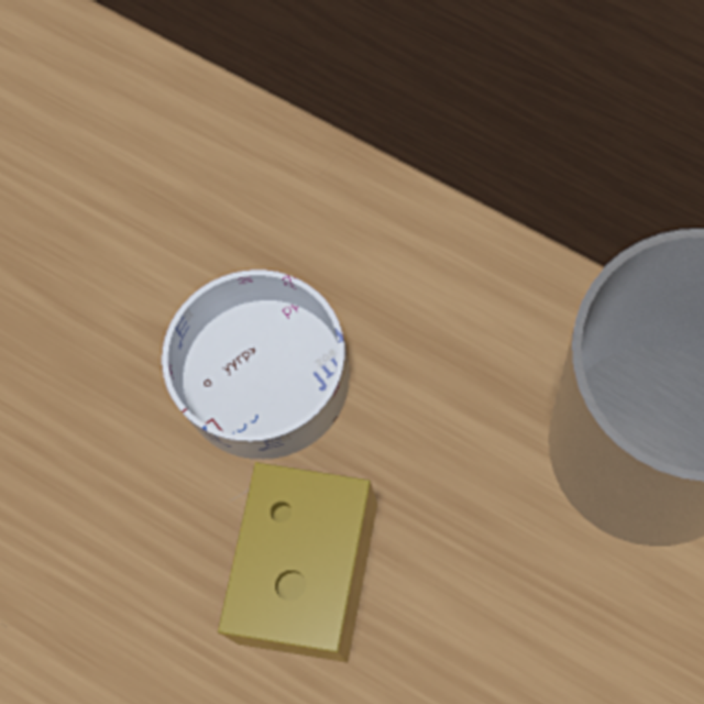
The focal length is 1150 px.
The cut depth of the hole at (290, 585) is 0.7 cm.
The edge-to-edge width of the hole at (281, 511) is 0.8 cm.
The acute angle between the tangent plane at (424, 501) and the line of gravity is 90°.
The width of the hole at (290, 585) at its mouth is 1.1 cm.
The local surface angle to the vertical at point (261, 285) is 1°.
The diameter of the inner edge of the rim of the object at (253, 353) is 6.8 cm.
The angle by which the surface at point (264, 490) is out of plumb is 90°.
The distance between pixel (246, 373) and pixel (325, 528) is 9.2 cm.
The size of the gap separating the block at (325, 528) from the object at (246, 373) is 1.2 cm.
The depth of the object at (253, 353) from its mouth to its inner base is 2.6 cm.
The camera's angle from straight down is 21°.
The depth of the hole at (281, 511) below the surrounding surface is 0.8 cm.
